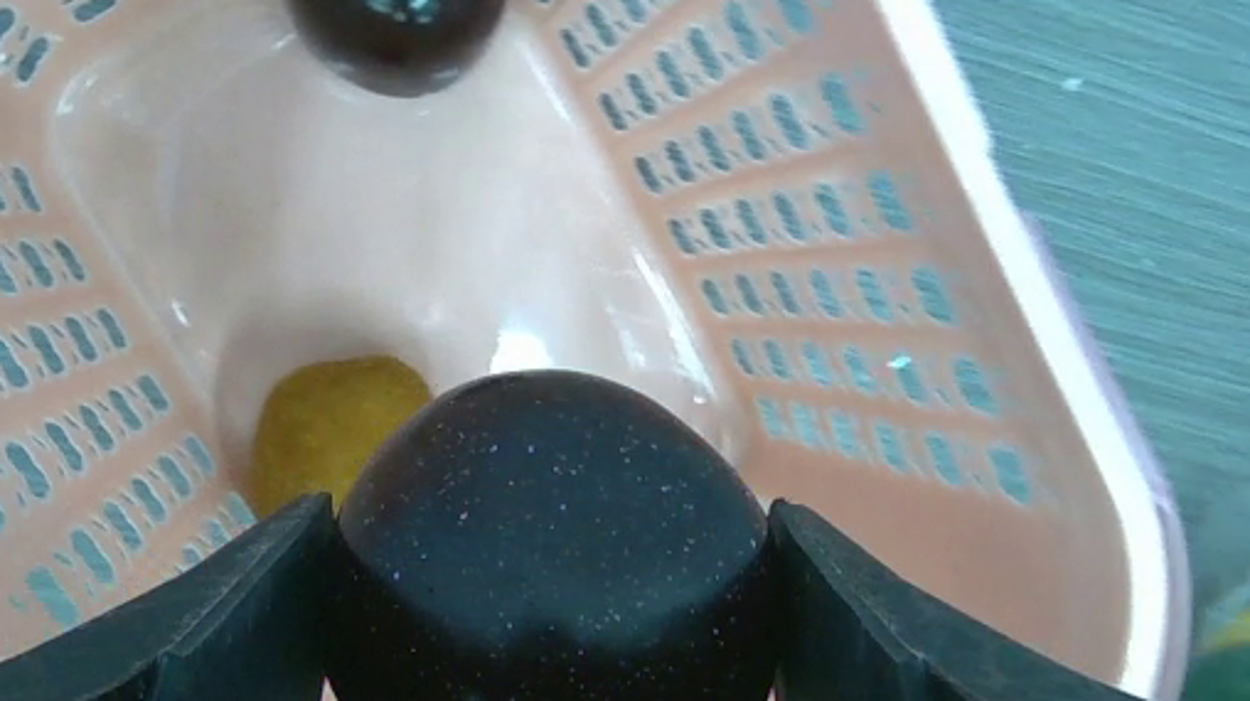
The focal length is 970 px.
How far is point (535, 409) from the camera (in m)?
0.128
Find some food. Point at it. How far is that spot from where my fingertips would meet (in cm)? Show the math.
Where the fingertips would meet: pixel (542, 520), depth ≈ 14.9 cm
Food: pixel (552, 621), depth ≈ 11.0 cm
Forward = object depth − fingertip depth = 11.0 − 14.9 = -3.9 cm
Right of the fingertips ≈ 0.2 cm
Down from the fingertips ≈ 0.7 cm
Straight-line distance = √(forward² + right² + down²) = √((-3.9)² + 0.2² + 0.7²) = 4.0 cm
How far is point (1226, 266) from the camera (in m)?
0.376
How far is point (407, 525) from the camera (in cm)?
12.0
